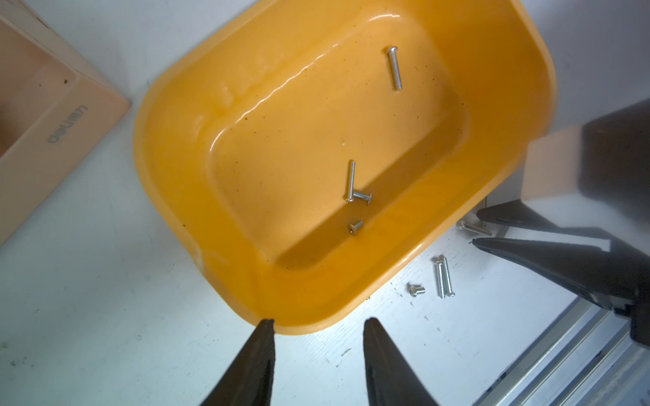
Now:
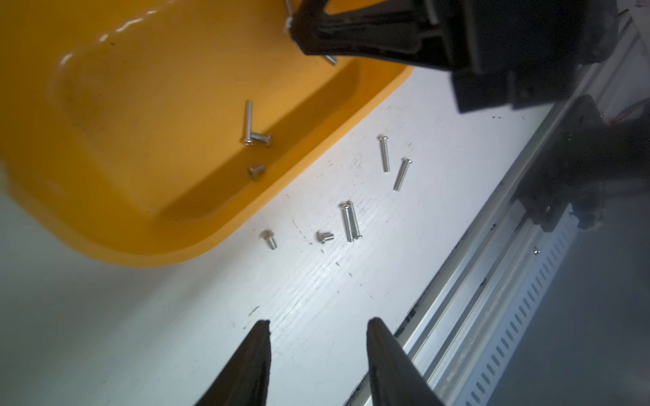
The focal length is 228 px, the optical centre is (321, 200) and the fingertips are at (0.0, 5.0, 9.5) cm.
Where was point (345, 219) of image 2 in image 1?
[437, 274]
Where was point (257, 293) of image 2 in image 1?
[348, 336]
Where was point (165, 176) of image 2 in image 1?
[280, 229]
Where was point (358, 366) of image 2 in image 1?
out of view
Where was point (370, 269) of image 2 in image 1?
[460, 326]
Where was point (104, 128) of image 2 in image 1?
[239, 190]
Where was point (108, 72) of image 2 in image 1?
[243, 143]
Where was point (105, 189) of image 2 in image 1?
[240, 244]
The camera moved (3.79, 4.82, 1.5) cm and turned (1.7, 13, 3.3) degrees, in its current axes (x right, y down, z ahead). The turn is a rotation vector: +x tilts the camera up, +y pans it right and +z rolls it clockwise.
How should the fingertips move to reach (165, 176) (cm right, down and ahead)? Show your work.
In image 1: (280, 229)
Lens distortion: small
With the camera's turn undone = (280, 229) rotated by (-1.7, -13, -3.3) degrees = (225, 242)
Parallax in y = 242 - 176 = 66 px
Pixels from centre = 242 - 200 = 42 px
Depth = (focal length * move down - pixels from centre * move ahead) / parallax = (228 * 4.82 - 42 * 1.5) / 66 = (1098.96 - 63) / 66 = 1035.96 / 66 = 15.7 cm
Right of the camera ~ -10.7 cm
Down from the camera ~ -1.5 cm
From the fingertips = (right, down, depth) - fingertips = (-10.7, -1.5, 15.7) - (0.0, 5.0, 9.5) = (-10.7, -6.5, 6.2) cm
Between the fingers? no
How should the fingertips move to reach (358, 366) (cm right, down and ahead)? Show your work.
In image 1: out of view, so can't triangulate
Estimated depth ~ 20.9 cm
Right of the camera ~ 3.4 cm
Down from the camera ~ 14.3 cm
From the fingertips = (right, down, depth) - fingertips = (3.4, 14.3, 20.9) - (0.0, 5.0, 9.5) = (3.4, 9.3, 11.4) cm
Between the fingers? no
